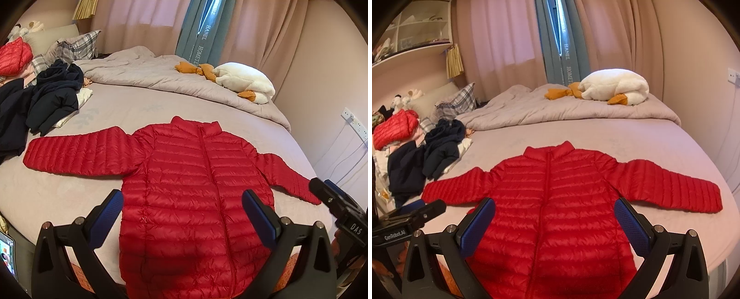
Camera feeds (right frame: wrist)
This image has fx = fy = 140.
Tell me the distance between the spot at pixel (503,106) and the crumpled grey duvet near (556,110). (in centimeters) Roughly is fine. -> 54
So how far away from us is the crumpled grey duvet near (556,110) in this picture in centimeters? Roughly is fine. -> 80
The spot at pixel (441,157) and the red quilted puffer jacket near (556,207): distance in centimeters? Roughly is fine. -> 65
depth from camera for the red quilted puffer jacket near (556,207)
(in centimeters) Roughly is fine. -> 33
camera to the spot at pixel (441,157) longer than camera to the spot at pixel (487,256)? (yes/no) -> yes
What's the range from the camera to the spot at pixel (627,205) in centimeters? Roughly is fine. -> 9
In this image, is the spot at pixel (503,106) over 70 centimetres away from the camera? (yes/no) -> yes
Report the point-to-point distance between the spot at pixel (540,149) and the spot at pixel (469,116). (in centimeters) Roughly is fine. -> 80
